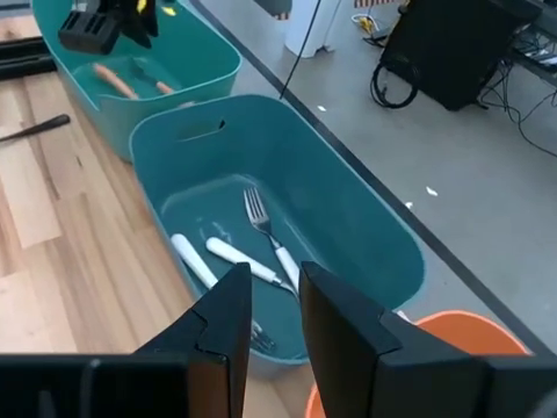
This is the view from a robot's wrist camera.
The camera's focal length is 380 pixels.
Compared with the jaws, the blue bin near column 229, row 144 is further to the left in the image.
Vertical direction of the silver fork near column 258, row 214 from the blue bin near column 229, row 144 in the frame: down
